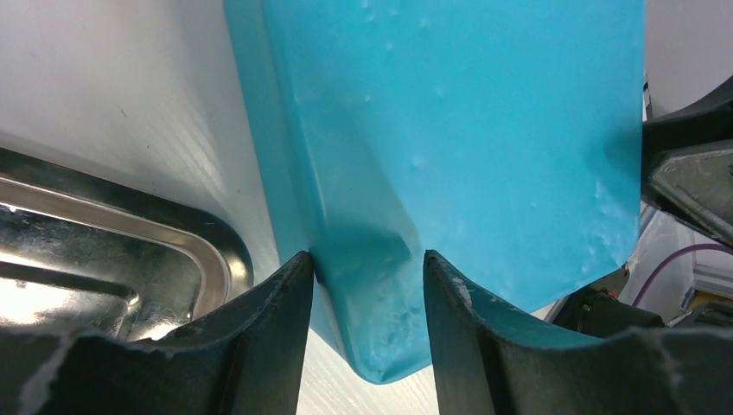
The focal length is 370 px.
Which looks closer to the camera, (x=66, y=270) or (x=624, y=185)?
(x=66, y=270)

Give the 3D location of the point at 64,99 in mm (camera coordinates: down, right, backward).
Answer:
(-40, -112, -134)

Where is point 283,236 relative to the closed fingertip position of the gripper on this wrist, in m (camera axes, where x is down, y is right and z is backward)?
(-0.006, -0.037, -0.018)

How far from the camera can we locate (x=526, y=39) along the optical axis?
0.493 ft

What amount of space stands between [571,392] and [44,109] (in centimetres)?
17.5

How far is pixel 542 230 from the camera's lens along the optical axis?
0.581ft

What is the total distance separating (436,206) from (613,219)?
0.115 metres

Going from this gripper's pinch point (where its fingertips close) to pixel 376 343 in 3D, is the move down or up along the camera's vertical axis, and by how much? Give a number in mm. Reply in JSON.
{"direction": "down", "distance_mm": 35}

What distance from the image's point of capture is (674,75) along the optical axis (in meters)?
0.454

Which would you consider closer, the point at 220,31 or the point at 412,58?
the point at 412,58

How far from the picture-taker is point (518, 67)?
15.2 centimetres

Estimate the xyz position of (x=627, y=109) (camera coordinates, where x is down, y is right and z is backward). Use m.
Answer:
(-0.050, 0.128, -0.185)

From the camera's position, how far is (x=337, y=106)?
0.123 metres

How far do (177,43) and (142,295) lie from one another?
0.106 m

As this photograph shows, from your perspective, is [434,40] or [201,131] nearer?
[434,40]

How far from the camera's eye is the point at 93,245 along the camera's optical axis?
0.146 m

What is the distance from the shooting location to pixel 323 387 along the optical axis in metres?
0.222

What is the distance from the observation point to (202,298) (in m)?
0.170

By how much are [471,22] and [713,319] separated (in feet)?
1.101

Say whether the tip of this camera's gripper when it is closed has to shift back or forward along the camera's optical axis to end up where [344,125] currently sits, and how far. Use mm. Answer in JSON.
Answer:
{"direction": "back", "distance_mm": 24}

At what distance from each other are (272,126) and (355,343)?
0.087 meters

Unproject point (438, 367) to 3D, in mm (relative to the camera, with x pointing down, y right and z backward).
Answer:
(47, 20, -111)

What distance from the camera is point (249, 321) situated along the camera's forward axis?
78 millimetres

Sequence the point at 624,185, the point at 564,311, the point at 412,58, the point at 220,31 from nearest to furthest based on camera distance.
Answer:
the point at 412,58 → the point at 220,31 → the point at 624,185 → the point at 564,311

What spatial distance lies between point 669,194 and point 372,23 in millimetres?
160

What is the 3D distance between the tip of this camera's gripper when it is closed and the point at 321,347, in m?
0.097

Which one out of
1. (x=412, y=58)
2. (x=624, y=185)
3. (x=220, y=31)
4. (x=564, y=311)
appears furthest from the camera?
(x=564, y=311)
